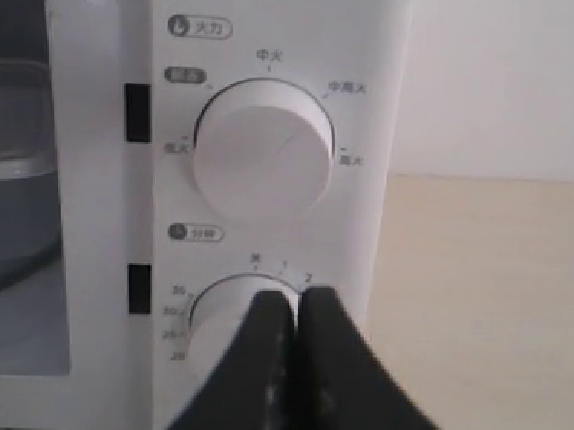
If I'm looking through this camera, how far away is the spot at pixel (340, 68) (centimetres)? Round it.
23 centimetres.
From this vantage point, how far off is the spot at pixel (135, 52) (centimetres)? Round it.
26 centimetres.
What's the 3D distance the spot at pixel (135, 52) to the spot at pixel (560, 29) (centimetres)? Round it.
41 centimetres.
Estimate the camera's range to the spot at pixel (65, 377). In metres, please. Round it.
0.35 metres.
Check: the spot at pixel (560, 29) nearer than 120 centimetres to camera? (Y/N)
Y.
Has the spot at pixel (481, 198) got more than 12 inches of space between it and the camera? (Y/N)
Y.
